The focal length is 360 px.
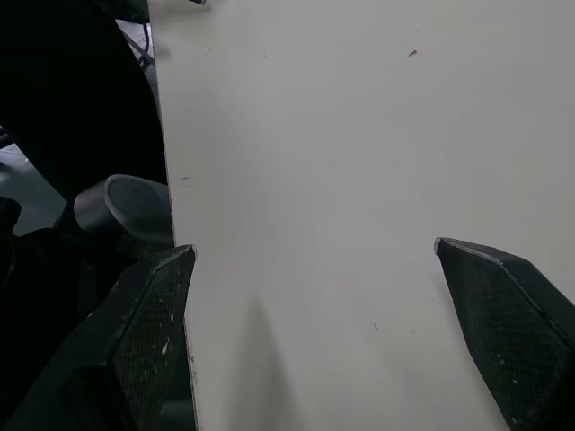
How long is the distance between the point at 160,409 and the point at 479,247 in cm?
8.4

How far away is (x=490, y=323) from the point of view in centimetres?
7.6

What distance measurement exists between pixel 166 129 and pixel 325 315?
0.160 m

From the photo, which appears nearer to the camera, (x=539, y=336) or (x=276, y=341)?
(x=539, y=336)

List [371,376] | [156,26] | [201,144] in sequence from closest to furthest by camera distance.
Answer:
[371,376] → [201,144] → [156,26]

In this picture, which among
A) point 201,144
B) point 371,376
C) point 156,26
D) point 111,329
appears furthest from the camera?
point 156,26

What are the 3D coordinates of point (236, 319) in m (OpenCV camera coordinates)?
(-0.019, 0.042, 0.143)

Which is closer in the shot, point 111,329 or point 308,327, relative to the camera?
point 111,329

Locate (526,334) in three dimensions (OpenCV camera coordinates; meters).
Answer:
(0.045, 0.022, 0.065)

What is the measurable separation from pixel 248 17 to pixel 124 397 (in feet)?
0.989

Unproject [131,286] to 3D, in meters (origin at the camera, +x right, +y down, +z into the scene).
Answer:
(-0.030, 0.014, 0.071)

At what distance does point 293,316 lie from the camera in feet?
0.453

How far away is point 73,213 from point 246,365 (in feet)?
1.176

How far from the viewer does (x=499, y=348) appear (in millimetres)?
73

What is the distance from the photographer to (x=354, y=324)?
13.0 centimetres

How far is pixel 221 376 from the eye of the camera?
132 mm

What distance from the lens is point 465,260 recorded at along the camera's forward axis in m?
0.087

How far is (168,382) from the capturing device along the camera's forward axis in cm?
7.9

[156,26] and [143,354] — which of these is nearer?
[143,354]

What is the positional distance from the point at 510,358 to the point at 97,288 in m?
0.349

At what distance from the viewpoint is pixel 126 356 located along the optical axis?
6.0 centimetres

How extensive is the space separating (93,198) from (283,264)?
321 millimetres

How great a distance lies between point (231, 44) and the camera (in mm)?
271
